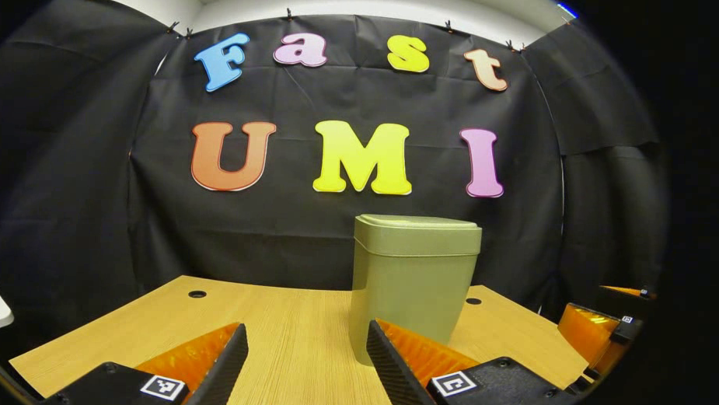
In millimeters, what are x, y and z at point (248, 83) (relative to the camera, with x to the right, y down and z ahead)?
(-398, -539, 795)

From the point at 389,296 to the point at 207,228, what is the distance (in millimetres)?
660

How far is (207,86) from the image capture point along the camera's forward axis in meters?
0.753

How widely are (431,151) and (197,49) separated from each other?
114.0 cm

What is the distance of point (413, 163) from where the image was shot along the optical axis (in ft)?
2.927

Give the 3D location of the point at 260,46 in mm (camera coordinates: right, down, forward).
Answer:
(-371, -786, 815)

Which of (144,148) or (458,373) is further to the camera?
(144,148)

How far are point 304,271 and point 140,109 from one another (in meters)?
1.002

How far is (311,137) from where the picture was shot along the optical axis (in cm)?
82.8

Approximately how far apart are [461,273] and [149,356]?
0.533m

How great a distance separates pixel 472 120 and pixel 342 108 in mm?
543

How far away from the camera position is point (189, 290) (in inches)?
21.11

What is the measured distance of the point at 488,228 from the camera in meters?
0.870

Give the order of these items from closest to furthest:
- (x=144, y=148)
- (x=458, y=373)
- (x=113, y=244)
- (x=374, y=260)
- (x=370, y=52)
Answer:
(x=458, y=373) < (x=374, y=260) < (x=113, y=244) < (x=144, y=148) < (x=370, y=52)

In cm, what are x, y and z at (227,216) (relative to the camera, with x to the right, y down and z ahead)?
(-42.4, 4.6, 72.0)

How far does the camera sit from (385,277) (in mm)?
326

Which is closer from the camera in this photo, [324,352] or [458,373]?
[458,373]

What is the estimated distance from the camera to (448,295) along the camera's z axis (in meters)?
0.337

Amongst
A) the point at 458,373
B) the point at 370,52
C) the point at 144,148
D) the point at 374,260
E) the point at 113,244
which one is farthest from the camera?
the point at 370,52

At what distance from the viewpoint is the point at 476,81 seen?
3.084 ft

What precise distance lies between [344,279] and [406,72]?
0.967 metres

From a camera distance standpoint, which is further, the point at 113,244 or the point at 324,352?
the point at 113,244

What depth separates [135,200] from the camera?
0.632 metres
